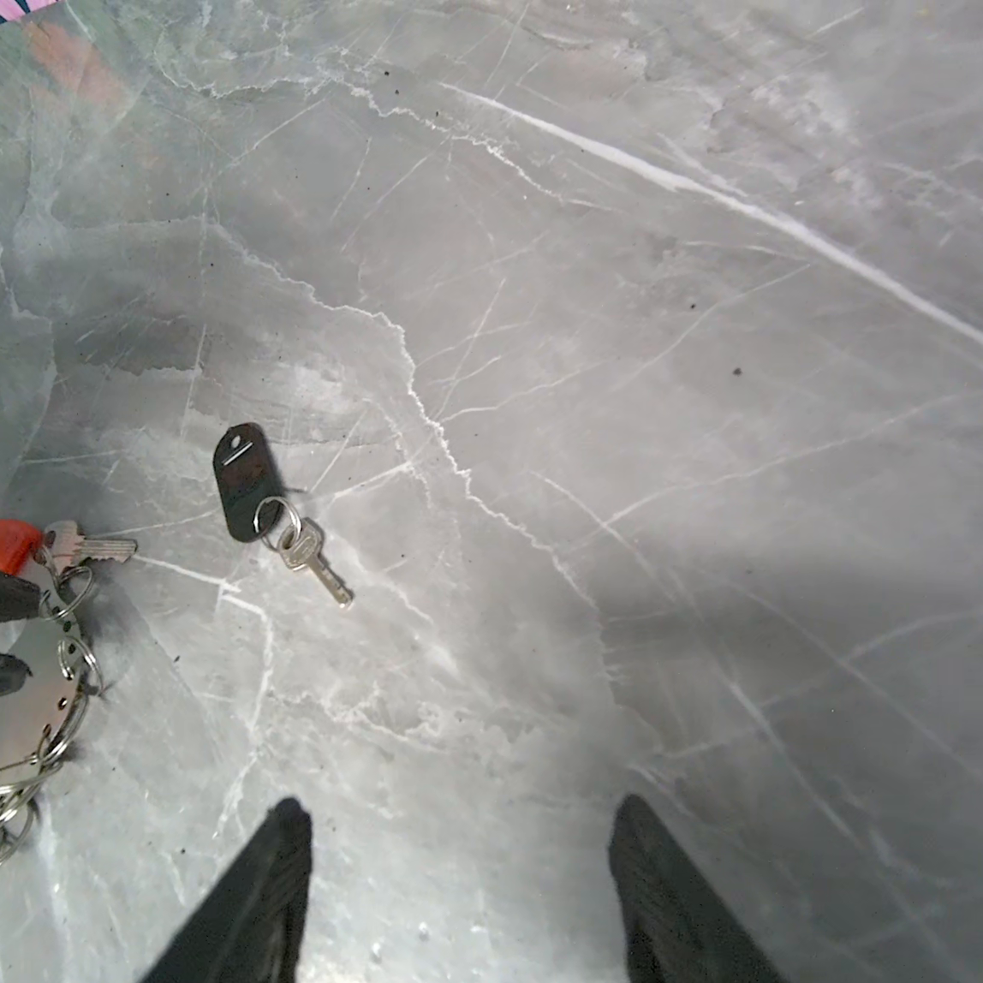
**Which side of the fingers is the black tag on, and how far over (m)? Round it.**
Estimate: 0.08 metres to the left.

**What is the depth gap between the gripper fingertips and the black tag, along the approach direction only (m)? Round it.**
About 0.13 metres, forward only.

